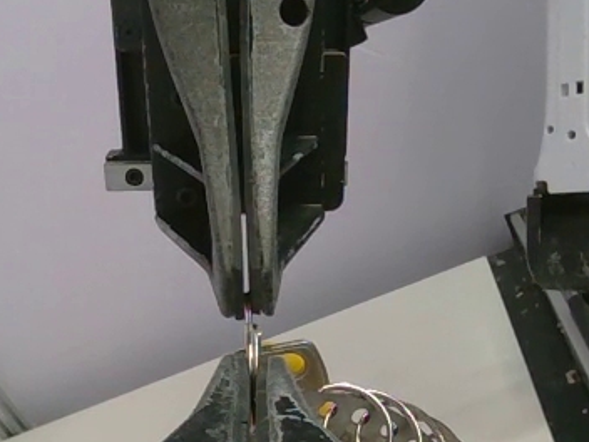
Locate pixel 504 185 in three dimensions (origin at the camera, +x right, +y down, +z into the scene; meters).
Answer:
(0.232, -0.038, 0.819)

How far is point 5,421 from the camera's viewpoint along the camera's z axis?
0.96m

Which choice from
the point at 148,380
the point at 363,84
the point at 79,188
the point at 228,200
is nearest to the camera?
the point at 228,200

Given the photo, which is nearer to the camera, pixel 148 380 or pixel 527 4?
pixel 527 4

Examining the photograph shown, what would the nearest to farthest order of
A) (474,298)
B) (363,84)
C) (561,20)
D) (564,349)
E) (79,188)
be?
1. (561,20)
2. (564,349)
3. (474,298)
4. (363,84)
5. (79,188)

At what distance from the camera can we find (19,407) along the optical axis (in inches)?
38.45

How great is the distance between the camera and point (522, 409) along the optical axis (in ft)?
1.81

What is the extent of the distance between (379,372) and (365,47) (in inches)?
13.15

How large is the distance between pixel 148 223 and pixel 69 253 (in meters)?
0.11

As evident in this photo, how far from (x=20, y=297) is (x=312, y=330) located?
15.19 inches

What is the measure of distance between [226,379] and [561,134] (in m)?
0.41

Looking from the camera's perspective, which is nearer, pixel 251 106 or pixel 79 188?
pixel 251 106

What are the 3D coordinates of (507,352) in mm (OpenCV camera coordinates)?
(184, 114, 623)

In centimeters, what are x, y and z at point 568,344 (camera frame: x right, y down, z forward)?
(22.5, 10.2, 59.8)

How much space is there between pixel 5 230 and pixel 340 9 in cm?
75.1

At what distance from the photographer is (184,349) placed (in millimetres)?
924

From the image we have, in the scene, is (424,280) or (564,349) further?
(424,280)

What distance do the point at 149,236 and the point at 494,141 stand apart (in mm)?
410

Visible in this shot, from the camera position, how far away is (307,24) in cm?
19.3

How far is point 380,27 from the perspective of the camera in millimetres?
763

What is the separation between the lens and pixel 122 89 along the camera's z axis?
22.9 centimetres

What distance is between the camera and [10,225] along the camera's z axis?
875mm

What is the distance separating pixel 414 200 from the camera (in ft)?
2.72
